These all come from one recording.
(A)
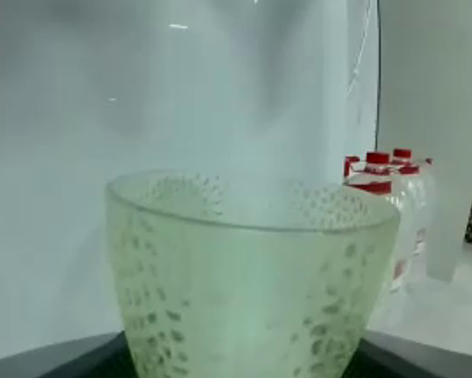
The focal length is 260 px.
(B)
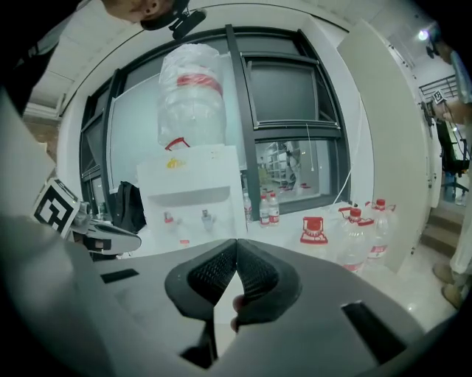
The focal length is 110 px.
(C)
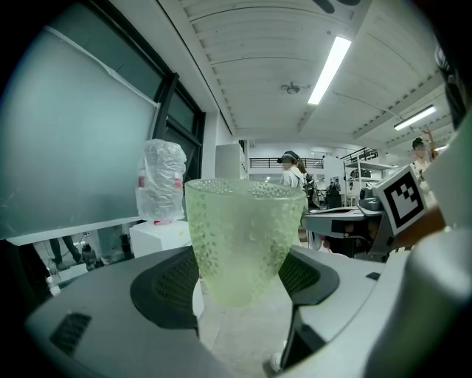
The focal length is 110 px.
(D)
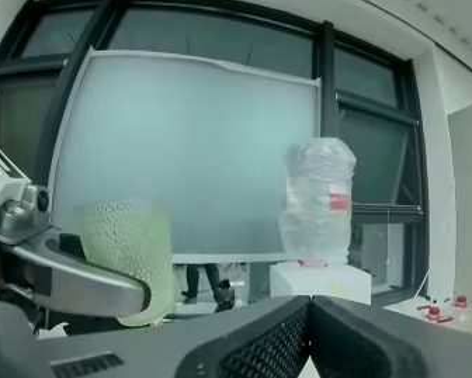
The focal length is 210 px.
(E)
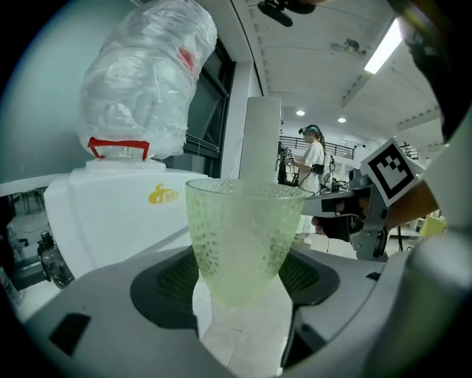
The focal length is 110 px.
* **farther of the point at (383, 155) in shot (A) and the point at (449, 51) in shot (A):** the point at (449, 51) in shot (A)
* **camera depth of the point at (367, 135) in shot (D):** 139.9 centimetres
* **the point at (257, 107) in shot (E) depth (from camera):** 116.4 centimetres
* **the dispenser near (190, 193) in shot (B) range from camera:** 27.7 centimetres
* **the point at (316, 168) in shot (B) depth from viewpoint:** 111.3 centimetres
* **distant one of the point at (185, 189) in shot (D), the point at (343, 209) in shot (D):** the point at (185, 189) in shot (D)
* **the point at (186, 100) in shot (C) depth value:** 147.4 centimetres
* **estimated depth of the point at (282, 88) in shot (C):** 149.0 centimetres
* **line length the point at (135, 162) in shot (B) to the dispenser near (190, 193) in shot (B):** 121.5 centimetres
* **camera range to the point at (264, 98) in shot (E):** 112.6 centimetres
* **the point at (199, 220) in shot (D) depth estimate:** 128.0 centimetres
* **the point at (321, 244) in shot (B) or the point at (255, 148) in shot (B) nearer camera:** the point at (321, 244) in shot (B)
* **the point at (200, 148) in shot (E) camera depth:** 102.9 centimetres
